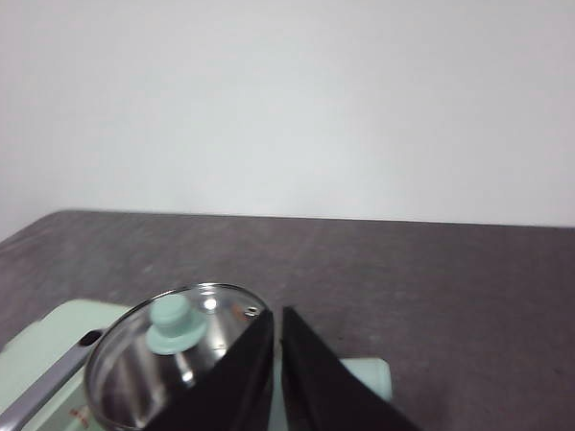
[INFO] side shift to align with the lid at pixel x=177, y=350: Left 7.6 cm
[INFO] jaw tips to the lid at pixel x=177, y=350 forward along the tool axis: 16.8 cm
